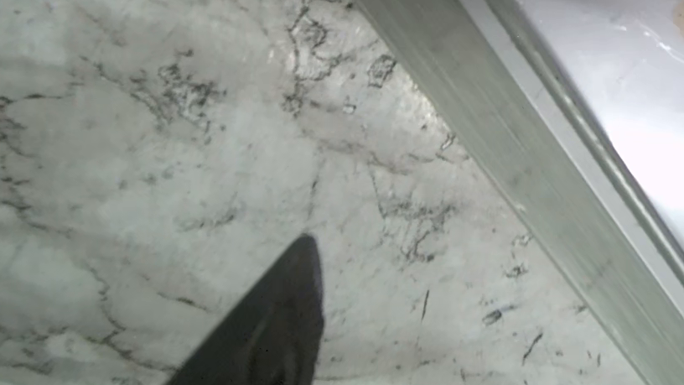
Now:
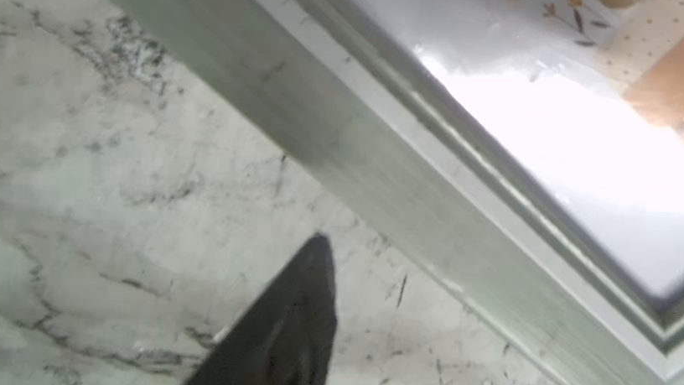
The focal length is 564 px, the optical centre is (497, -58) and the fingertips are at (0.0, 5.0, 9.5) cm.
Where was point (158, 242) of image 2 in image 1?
[208, 263]
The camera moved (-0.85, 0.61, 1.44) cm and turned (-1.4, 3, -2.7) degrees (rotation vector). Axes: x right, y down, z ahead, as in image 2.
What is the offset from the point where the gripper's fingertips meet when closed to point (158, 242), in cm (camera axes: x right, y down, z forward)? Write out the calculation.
Match in image 1: (208, 263)
Lens distortion: small
Without the rotation = (208, 263) rotated by (1.4, -3, 2.7) degrees = (159, 239)
Parallax in y = 239 - 242 = -3 px, too small to triangulate
Depth: about 13.9 cm
Right of the camera: about -8.4 cm
Down from the camera: about 6.9 cm
Offset = (right, down, depth) - fingertips = (-8.4, 6.9, 13.9) - (0.0, 5.0, 9.5) = (-8.4, 1.9, 4.4) cm
Between the fingers? no
